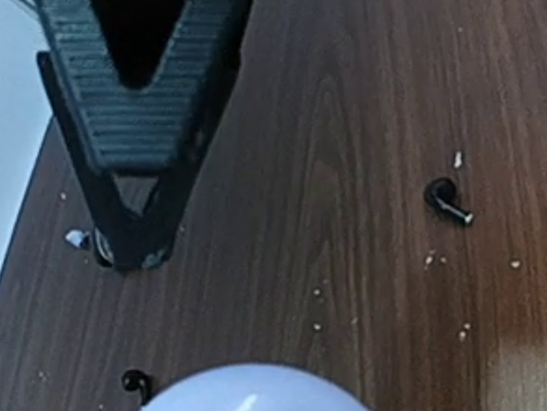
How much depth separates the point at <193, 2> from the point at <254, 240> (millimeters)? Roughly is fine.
313
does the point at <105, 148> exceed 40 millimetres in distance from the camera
Yep
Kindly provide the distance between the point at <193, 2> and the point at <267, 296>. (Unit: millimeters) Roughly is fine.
297
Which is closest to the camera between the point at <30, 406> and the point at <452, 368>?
point at <452, 368>
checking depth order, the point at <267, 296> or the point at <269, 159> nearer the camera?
point at <267, 296>
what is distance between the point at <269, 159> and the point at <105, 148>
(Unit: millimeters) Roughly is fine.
348
